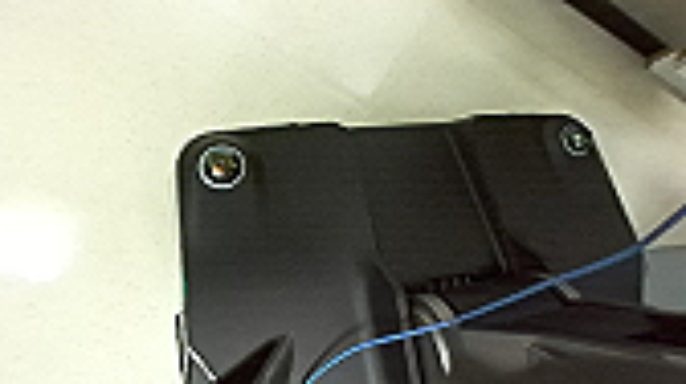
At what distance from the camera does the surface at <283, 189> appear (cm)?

45.3 centimeters.

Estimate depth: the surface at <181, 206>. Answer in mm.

426 millimeters.

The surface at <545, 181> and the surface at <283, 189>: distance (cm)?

39.1 centimeters.

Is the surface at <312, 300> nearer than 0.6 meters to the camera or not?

Yes.

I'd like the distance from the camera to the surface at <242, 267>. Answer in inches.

16.5 inches.

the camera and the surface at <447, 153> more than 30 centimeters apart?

Yes.

